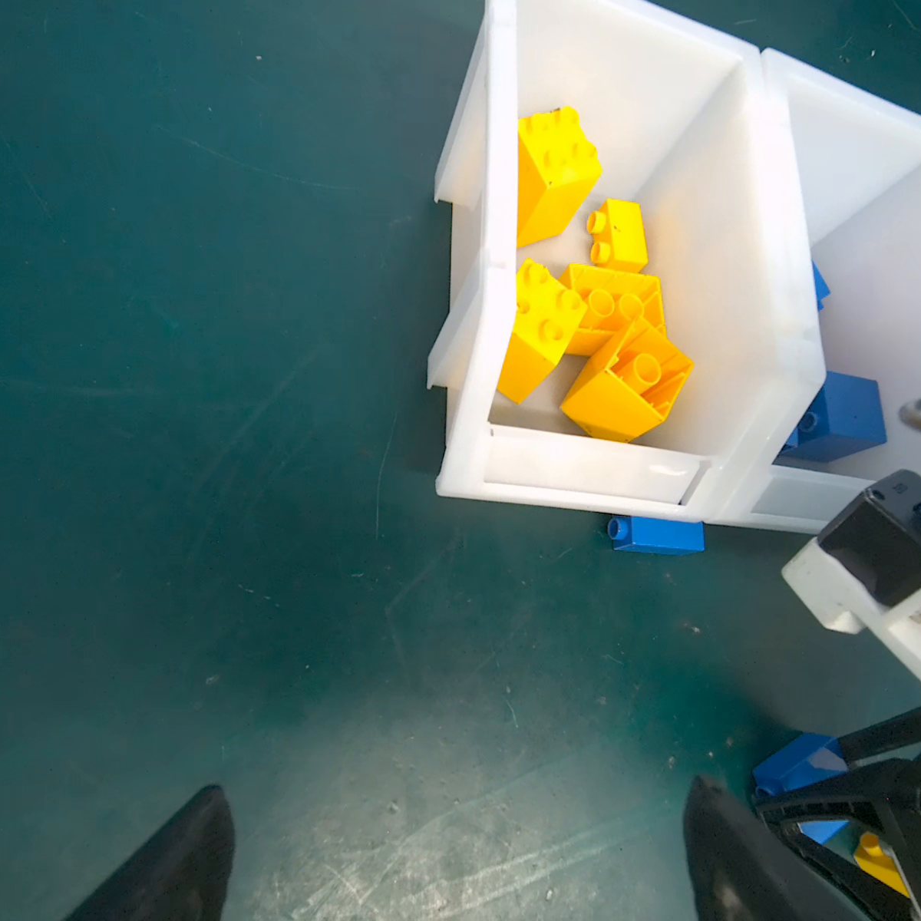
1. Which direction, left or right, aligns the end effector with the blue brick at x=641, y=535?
Right
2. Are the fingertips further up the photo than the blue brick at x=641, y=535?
No
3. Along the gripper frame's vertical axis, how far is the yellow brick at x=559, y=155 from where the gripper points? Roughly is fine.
Up 110 millimetres
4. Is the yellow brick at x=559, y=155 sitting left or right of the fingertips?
Right
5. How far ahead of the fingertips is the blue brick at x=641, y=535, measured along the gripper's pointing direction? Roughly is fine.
Roughly 131 millimetres
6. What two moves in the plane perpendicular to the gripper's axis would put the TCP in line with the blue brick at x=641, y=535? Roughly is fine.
Right 83 millimetres and down 28 millimetres
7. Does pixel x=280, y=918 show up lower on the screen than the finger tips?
Yes
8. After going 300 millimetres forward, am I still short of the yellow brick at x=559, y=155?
No
